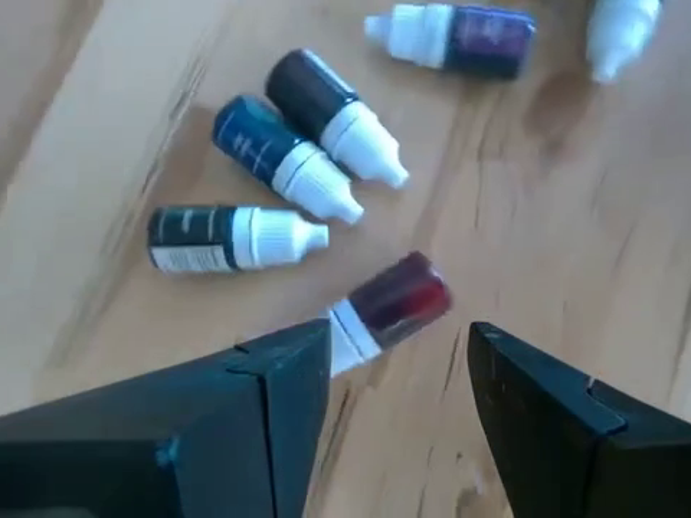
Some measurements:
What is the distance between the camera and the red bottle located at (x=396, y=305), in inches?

4.9 inches

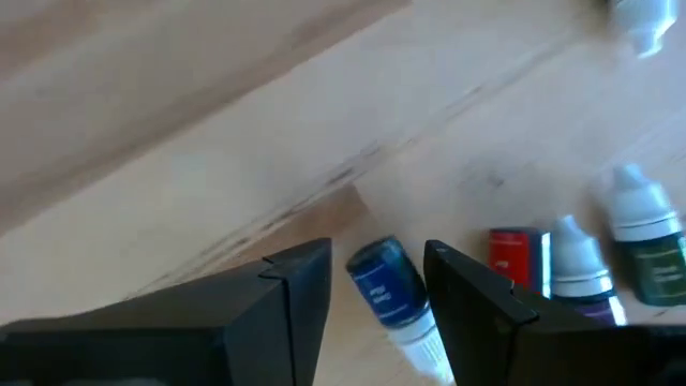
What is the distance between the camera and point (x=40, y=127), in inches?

4.4 inches

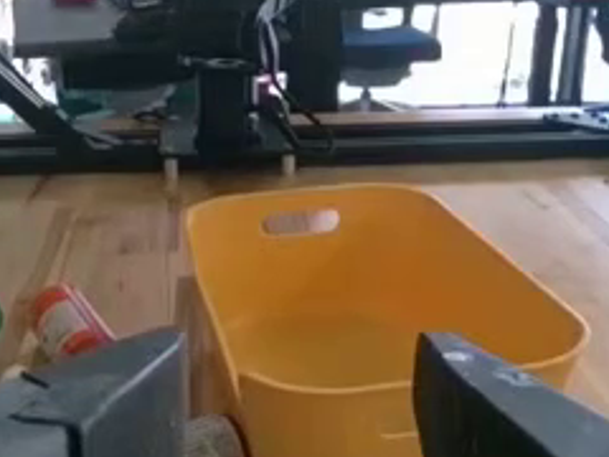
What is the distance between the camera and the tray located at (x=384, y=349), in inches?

18.6 inches

